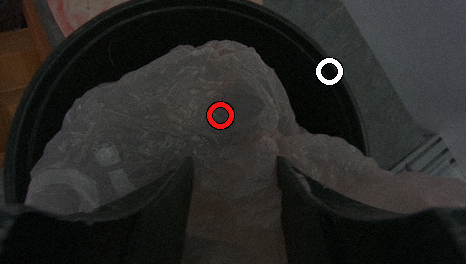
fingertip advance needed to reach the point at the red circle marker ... 1.5 cm.
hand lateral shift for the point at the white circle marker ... Right 8.0 cm.
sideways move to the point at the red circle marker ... Left 0.8 cm.
